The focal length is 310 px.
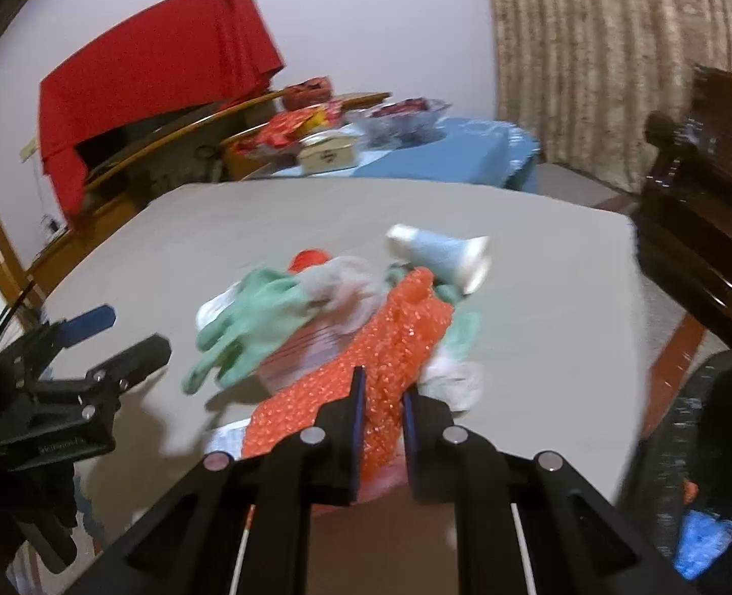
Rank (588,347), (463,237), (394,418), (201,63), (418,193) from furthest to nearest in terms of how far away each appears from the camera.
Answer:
(201,63) → (418,193) → (463,237) → (588,347) → (394,418)

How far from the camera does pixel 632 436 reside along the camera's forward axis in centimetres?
13.6

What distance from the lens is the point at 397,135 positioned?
25.45 inches

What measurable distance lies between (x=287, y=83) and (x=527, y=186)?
4.397 ft

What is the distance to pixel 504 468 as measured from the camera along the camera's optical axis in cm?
6.0

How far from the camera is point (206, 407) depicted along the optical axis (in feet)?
0.751

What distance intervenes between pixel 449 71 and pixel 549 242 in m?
2.066

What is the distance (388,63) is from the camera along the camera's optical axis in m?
1.508

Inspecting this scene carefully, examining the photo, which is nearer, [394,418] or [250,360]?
[394,418]

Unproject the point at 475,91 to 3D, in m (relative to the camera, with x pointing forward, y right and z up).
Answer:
(1.835, 0.785, 1.542)

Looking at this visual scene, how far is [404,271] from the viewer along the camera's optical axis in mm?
275

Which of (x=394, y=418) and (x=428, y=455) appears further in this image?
(x=394, y=418)

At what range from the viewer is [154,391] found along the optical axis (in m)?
0.250

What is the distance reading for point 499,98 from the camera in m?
1.900

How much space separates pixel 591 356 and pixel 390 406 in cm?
18.4

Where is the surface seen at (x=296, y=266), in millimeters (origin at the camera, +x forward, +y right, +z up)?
(290, -66, 29)

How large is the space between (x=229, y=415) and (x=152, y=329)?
20.1 cm
